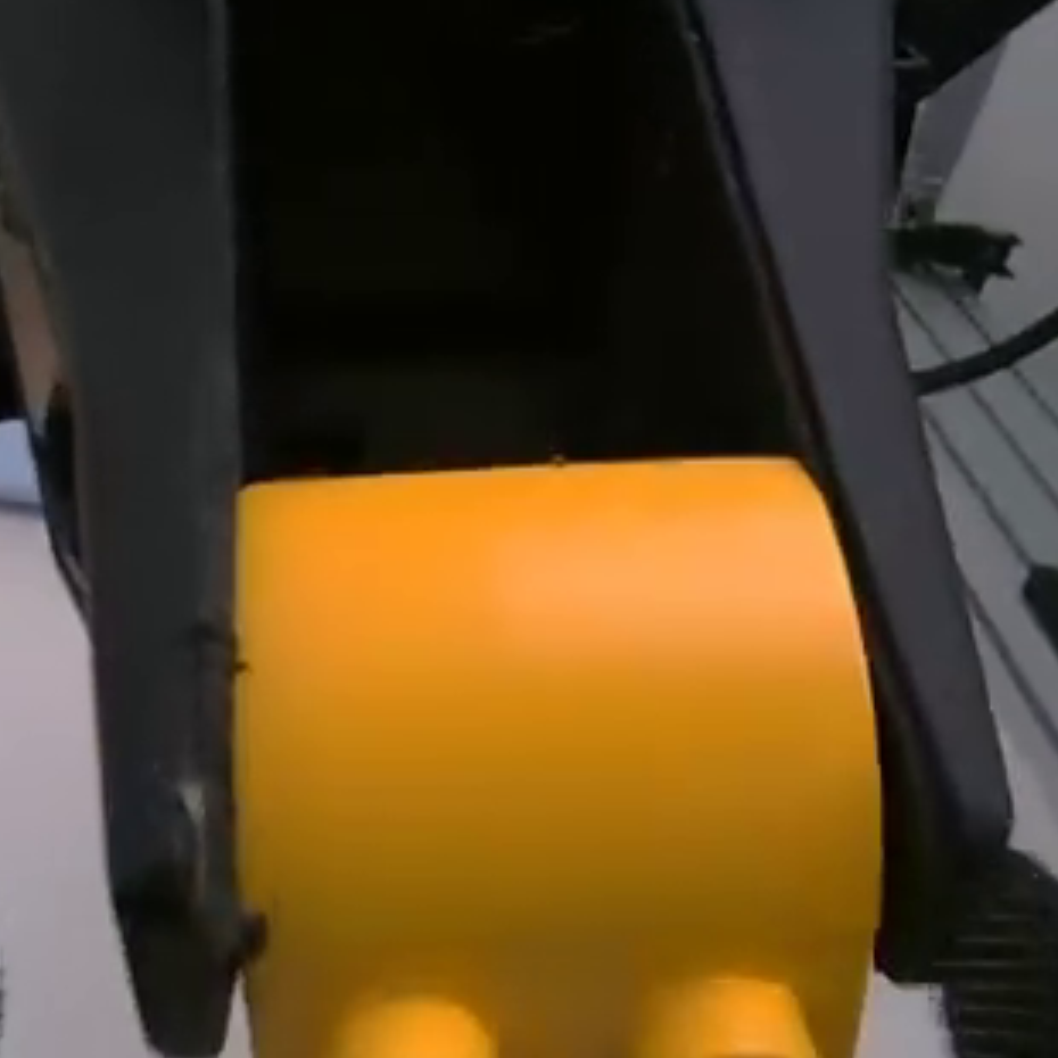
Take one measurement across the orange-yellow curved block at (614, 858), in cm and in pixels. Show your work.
True size ≈ 3.1 cm
Opposite edges: (240, 858), (878, 858)
Size in the image = 878 − 240 = 638 px
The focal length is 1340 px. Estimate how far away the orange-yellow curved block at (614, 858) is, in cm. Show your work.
Depth = focal length × true size / size in the image = 1340 × 3.1 / 638 = 6.5 cm
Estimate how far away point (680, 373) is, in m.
0.10
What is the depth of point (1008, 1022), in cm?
7.6
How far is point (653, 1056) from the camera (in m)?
0.07
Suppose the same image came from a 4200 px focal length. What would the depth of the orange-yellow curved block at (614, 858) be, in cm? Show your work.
Depth = focal length × true size / size in the image = 4200 × 3.1 / 638 = 20.4 cm
